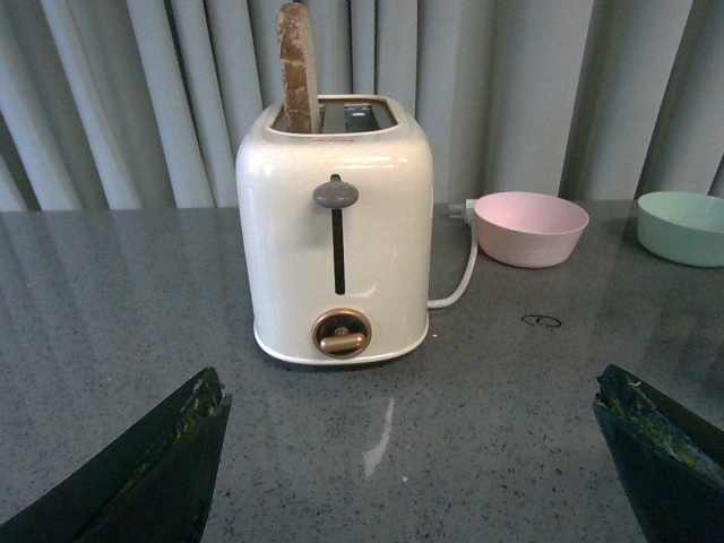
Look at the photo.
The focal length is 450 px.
The pink bowl at column 514, row 232 would end up on which side, right or left, if the picture were turned through 360°?

Right

Which side of the frame should the arm head for if it wants to touch the pink bowl at column 514, row 232: left or right?

Right

